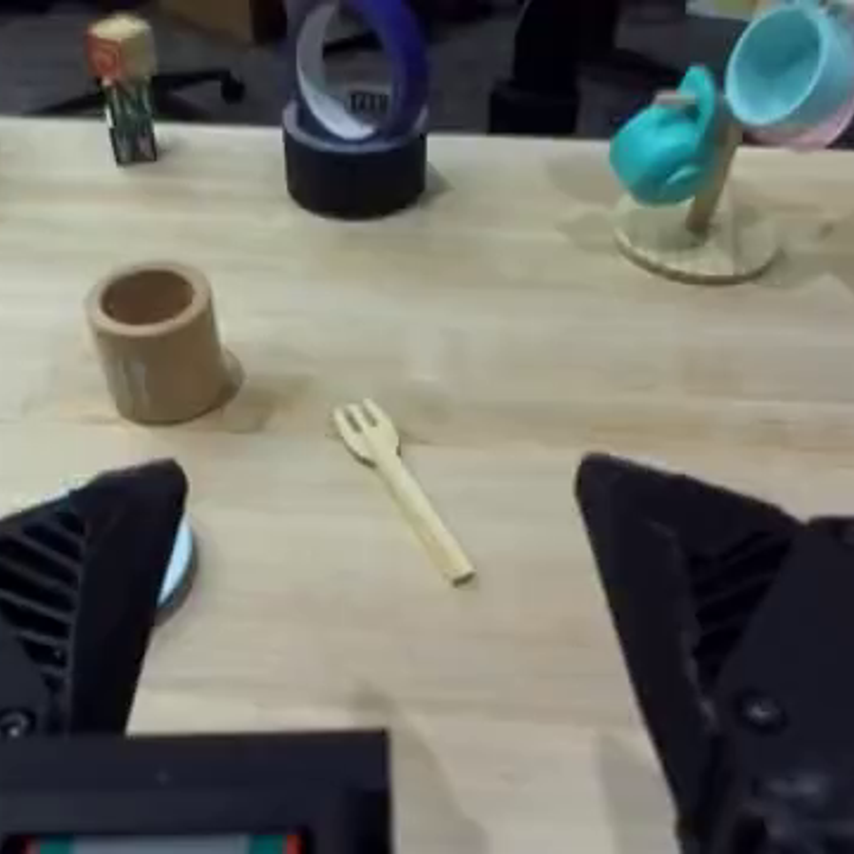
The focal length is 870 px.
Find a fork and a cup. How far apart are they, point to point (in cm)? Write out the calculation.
Fork: at (402, 485), depth ≈ 39.3 cm
Cup: at (157, 340), depth ≈ 38.9 cm
Gap across the image ≈ 12.7 cm
Depth gap = 39.3 - 38.9 = 0.4 cm
Total distance = √(gap across the image² + depth gap²) = √(12.7² + 0.4²) = 12.7 cm
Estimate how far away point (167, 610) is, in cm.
35.0
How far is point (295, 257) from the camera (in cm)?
52.8
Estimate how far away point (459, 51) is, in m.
2.799
